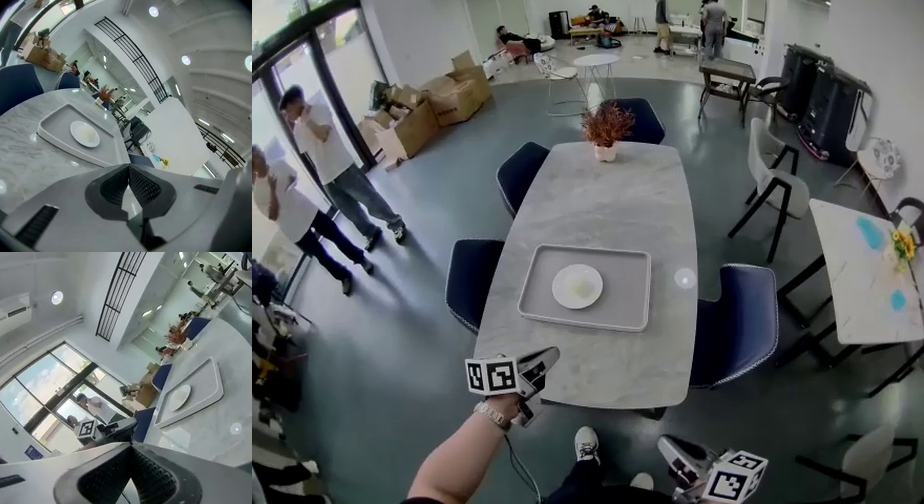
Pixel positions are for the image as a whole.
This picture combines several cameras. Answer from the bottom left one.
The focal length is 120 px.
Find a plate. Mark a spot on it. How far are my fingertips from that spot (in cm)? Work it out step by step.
Where the fingertips would meet: pixel (123, 440), depth ~ 10.7 cm
Plate: pixel (181, 395), depth ~ 56.5 cm
Ahead = object depth - fingertip depth = 56.5 - 10.7 = 45.8 cm
Right of the fingertips ~ 25.3 cm
Down from the fingertips ~ 0.8 cm
Distance = sqrt(ahead**2 + right**2 + down**2) = sqrt(45.8**2 + 25.3**2 + 0.8**2) = 52.3 cm
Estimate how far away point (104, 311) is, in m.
4.414
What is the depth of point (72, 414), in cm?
349.1
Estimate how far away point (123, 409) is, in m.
4.160
